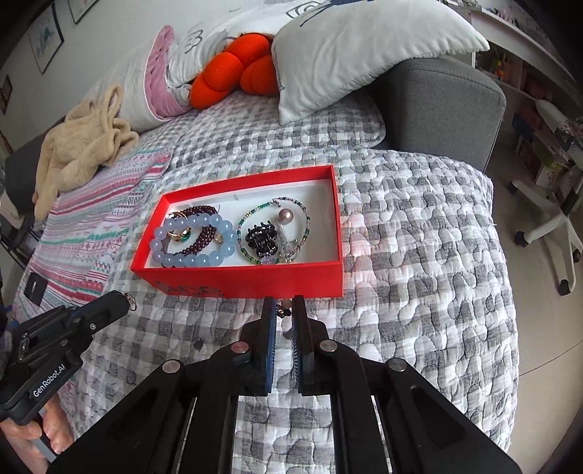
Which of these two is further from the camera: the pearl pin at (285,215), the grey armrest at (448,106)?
The grey armrest.
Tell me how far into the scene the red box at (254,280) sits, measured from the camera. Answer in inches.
6.1 in.
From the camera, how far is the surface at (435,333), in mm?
136 mm.
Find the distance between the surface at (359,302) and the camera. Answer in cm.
16.6 cm.
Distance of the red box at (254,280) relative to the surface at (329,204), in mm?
81 mm.
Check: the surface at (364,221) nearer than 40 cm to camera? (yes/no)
Yes.
